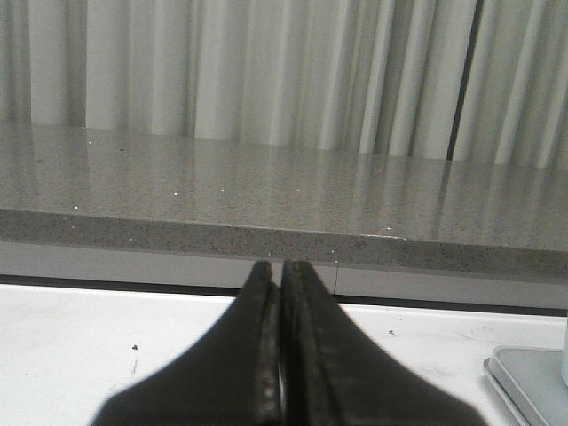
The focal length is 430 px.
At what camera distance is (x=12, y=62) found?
0.981 meters

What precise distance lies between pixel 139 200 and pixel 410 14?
2.378 feet

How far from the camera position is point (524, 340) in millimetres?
519

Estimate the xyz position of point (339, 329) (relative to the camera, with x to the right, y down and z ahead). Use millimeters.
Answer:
(10, 26, 83)

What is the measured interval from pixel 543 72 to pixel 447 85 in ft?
0.688

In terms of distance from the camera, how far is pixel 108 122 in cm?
101.9

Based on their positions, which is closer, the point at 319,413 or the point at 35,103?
the point at 319,413

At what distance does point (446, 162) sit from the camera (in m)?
1.053

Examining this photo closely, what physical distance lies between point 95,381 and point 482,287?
0.467 m

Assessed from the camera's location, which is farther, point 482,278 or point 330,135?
point 330,135

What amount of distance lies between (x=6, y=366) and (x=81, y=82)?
77.7cm

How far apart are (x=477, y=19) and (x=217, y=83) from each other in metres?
0.593

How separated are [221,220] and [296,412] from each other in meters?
0.468

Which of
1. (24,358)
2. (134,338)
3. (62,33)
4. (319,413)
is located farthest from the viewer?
(62,33)

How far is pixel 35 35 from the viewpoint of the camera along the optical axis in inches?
37.82

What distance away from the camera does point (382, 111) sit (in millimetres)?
1016

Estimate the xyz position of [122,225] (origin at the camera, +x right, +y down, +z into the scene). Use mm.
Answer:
(-194, 39, 522)

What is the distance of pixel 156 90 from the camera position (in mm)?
1001

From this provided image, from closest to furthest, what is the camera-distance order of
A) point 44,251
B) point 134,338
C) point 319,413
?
point 319,413 < point 134,338 < point 44,251

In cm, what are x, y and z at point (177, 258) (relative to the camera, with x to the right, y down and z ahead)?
(-13.4, 8.2, 54.4)

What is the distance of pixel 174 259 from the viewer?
54.4 centimetres

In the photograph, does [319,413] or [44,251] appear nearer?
[319,413]

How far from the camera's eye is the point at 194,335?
46.6 cm
